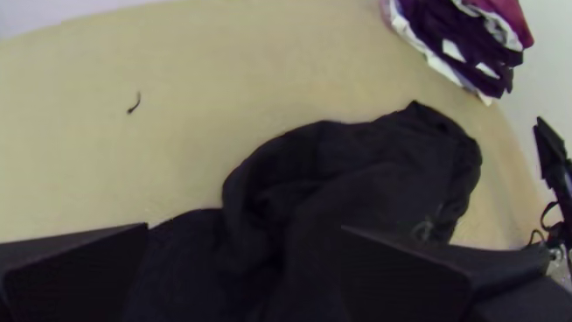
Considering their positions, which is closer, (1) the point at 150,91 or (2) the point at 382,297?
(2) the point at 382,297

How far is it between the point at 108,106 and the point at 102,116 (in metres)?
0.016

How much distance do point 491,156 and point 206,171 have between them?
0.580 m

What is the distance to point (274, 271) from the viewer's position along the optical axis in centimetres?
27.3

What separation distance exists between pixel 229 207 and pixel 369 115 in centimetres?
27.6

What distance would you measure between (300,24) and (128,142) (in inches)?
13.47

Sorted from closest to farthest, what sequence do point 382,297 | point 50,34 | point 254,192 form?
point 382,297 → point 254,192 → point 50,34

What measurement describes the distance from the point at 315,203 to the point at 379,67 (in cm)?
33.2

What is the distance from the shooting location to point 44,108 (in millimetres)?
268

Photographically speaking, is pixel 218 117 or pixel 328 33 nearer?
pixel 218 117

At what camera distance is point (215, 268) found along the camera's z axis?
264 mm

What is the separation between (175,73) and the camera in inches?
13.79

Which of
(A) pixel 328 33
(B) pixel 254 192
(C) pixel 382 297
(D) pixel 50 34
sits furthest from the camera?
(A) pixel 328 33

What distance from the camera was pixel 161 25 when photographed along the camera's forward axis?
0.377 meters

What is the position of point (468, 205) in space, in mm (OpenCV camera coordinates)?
(306, 72, 432)

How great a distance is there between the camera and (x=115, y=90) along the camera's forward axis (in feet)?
1.025

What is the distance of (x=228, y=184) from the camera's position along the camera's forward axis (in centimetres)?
26.9

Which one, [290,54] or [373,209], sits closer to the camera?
[373,209]

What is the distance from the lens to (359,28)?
0.538 metres

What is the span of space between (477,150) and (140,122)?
0.519 metres

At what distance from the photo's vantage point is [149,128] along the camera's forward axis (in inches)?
12.19

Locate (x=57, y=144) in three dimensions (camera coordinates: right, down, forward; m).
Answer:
(-0.247, -0.017, 0.260)

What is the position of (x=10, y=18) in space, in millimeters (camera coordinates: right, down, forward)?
(-454, -247, 306)
